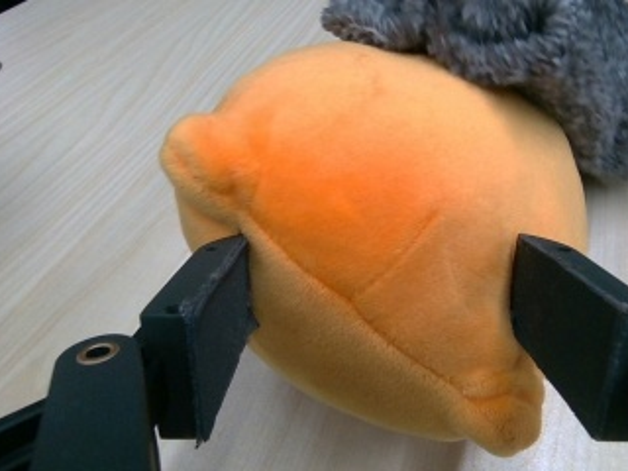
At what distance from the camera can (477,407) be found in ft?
0.29

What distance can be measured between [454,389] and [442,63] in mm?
86

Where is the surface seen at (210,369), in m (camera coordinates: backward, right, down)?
(-0.074, -0.017, 0.023)

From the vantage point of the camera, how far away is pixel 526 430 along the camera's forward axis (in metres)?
0.09

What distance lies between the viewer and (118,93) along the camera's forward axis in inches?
12.77

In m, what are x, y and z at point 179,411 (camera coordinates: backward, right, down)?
(-0.069, -0.021, 0.028)

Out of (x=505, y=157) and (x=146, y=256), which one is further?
(x=146, y=256)

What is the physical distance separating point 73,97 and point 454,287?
0.34 metres

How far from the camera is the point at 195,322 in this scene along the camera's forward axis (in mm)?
67

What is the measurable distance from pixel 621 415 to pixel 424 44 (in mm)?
101

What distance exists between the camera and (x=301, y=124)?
0.09m

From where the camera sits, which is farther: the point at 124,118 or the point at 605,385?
the point at 124,118

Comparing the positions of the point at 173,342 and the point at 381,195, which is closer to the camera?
the point at 173,342

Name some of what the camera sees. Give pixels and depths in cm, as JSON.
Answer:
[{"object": "plush", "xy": [369, 197], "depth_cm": 8.8}]

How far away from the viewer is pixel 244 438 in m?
0.15

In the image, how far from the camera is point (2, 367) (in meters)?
0.18

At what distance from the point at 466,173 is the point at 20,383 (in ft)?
0.62

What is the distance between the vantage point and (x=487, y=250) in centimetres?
9.1
